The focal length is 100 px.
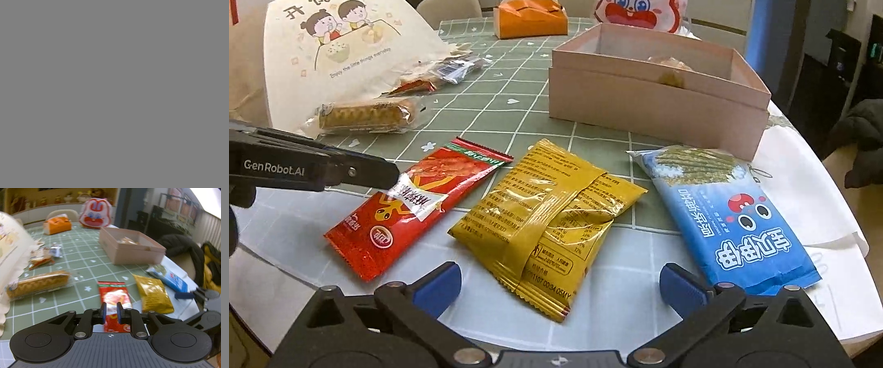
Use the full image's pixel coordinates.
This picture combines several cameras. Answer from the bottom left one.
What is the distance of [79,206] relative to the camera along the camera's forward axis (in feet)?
3.560

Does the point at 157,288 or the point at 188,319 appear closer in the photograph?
the point at 188,319

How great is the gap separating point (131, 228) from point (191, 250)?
6.598ft

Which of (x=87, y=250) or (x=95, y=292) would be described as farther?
(x=87, y=250)

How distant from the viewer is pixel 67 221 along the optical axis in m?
0.502

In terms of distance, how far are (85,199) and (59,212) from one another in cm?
57.9

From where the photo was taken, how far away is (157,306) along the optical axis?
0.188m

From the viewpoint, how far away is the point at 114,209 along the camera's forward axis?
1.310 meters

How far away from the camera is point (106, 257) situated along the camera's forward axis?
1.080 ft

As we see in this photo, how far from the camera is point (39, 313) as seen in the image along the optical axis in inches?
5.71

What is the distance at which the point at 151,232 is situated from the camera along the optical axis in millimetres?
2079

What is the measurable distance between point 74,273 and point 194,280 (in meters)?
0.679

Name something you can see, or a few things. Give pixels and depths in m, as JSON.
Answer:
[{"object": "red snack packet", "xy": [114, 294], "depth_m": 0.202}]

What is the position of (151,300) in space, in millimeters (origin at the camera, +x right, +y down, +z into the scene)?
(79, 42, 191)

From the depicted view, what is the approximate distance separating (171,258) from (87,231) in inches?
23.55

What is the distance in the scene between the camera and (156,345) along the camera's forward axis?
48 millimetres

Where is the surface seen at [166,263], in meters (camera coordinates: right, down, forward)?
(0.229, -0.065, 0.381)
